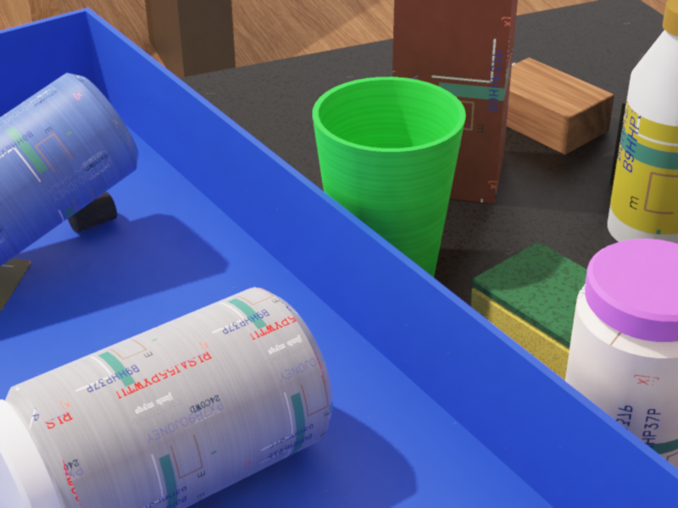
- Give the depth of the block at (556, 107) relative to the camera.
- ~80.4 cm
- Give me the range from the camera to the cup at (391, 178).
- ~61.1 cm
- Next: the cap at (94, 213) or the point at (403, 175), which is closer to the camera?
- the point at (403, 175)
